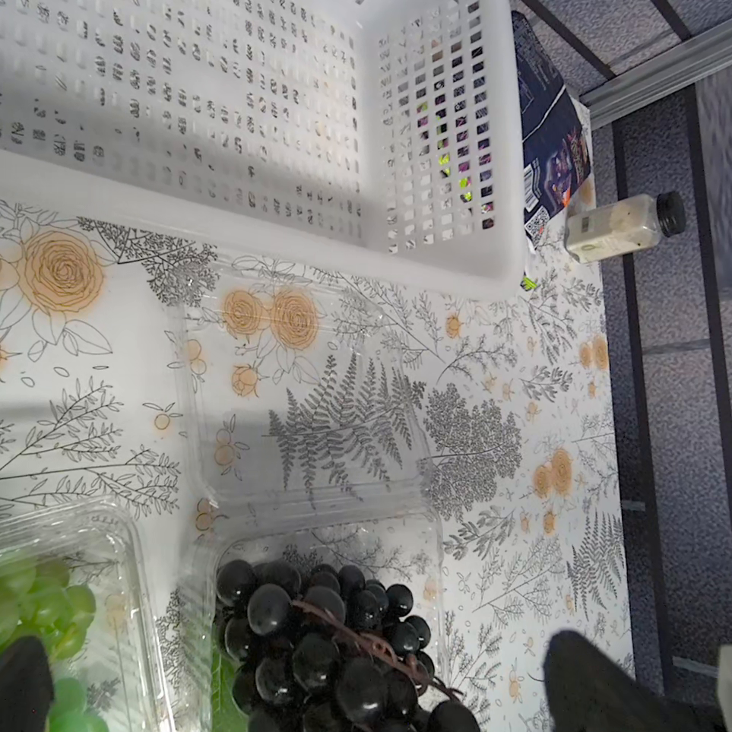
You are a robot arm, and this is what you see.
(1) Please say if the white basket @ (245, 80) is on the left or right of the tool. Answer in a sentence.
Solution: The side of the gripper that the white basket @ (245, 80) is on is the left.
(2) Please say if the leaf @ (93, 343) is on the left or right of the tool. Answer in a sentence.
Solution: The side of the gripper that the leaf @ (93, 343) is on is the left.
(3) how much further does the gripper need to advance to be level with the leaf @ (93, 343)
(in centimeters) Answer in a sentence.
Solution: The along-axis distance from the fingertips to the leaf @ (93, 343) works out to 17.7 cm.
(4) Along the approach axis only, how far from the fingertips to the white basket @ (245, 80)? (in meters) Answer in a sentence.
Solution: The along-axis distance from the fingertips to the white basket @ (245, 80) works out to 0.308 m.
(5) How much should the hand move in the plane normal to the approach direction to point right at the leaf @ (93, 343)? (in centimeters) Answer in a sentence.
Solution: The alignment correction needed for the leaf @ (93, 343) in the tool frame is 10.1 cm left and 2.2 cm down.
